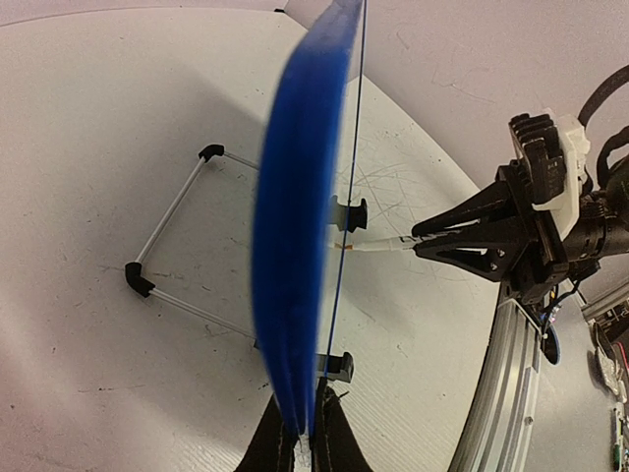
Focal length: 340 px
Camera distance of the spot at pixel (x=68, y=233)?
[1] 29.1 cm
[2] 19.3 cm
[2] 19.3 cm
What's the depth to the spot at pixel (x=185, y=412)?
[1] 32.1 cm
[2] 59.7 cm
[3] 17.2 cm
[3] 17.2 cm
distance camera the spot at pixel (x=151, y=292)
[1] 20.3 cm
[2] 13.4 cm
[1] 20.3 cm
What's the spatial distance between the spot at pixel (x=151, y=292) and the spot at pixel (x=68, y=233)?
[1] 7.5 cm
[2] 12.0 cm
[1] 7.5 cm
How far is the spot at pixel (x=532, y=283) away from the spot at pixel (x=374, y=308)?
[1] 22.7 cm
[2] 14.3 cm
[2] 14.3 cm
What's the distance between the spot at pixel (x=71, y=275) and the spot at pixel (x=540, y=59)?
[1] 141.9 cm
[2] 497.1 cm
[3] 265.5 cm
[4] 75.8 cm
[4] 75.8 cm
